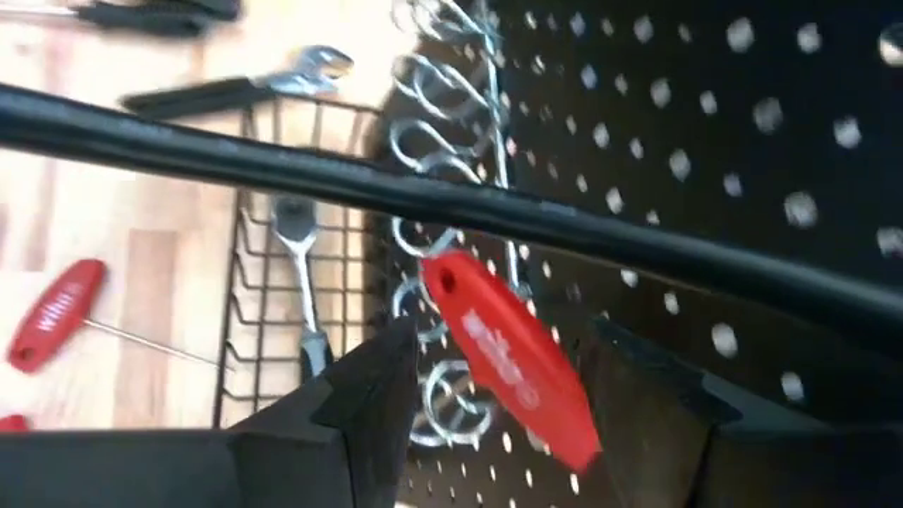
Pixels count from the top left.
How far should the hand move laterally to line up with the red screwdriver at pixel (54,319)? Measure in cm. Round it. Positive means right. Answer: -27
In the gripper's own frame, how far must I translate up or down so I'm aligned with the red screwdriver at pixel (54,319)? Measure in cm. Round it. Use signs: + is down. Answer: 8
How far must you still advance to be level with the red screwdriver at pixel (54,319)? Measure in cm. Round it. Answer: 16
